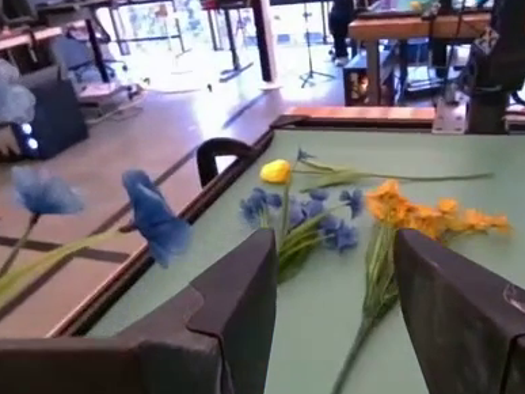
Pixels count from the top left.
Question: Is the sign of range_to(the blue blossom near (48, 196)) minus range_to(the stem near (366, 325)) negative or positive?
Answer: negative

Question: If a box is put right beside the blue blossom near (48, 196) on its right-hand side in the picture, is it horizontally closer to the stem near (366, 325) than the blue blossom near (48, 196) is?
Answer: yes

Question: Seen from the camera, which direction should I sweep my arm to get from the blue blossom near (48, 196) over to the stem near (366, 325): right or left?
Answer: right

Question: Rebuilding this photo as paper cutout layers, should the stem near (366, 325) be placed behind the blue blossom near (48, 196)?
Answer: yes

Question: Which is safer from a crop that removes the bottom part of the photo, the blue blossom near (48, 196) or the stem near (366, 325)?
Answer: the blue blossom

